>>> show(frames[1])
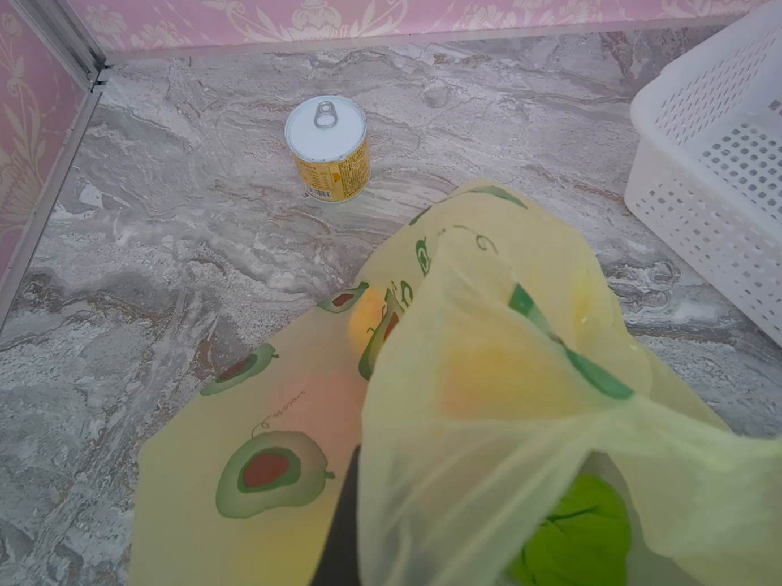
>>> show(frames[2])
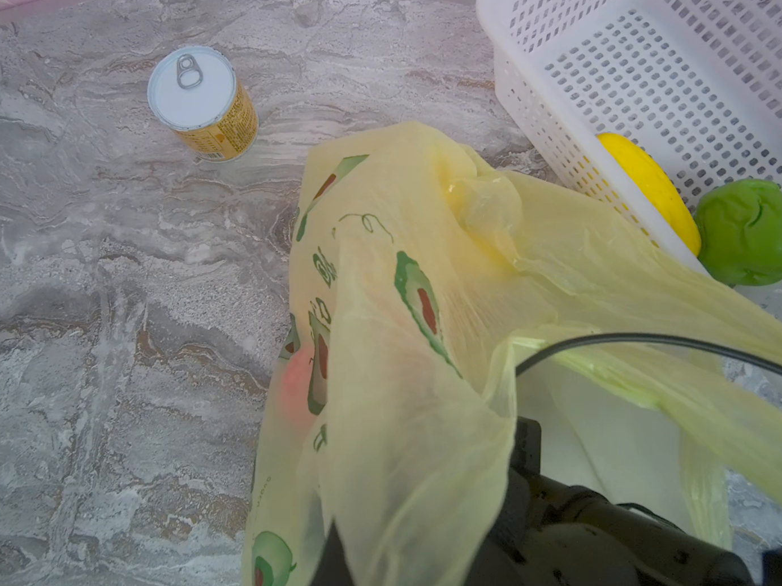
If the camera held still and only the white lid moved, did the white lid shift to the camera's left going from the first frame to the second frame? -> yes
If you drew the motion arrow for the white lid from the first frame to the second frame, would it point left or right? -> left
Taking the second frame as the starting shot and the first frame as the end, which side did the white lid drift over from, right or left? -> left
